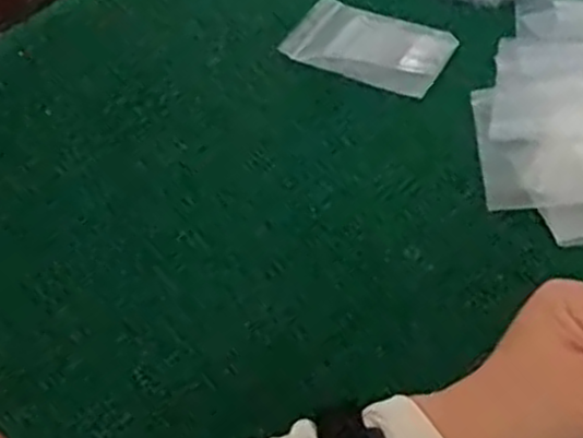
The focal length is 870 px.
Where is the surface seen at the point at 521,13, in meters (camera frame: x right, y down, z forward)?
(0.178, -0.159, 0.659)

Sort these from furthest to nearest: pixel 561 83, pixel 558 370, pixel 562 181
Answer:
pixel 561 83
pixel 562 181
pixel 558 370

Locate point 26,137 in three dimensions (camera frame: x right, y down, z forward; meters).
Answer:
(-0.179, -0.056, 0.597)

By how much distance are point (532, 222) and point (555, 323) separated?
16.0cm

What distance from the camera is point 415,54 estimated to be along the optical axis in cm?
64.0

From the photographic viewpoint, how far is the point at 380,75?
633mm

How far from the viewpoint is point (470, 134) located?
1.898 feet

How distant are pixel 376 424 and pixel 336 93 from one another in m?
0.30

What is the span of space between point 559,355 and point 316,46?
352mm

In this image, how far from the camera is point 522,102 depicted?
589 mm

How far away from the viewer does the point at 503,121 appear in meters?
0.58

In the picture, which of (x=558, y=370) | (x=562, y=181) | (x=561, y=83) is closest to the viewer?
(x=558, y=370)

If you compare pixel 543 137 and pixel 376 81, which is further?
pixel 376 81

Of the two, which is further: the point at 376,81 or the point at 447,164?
the point at 376,81

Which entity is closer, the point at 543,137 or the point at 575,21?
the point at 543,137

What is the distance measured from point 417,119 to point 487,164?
6.5 cm

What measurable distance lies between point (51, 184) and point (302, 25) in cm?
22.6

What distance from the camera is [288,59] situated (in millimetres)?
652

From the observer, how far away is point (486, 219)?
54.1cm

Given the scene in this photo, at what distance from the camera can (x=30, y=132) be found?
0.60 meters

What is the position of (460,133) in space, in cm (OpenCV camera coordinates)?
(11.4, -5.7, 58.1)

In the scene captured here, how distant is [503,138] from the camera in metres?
0.57
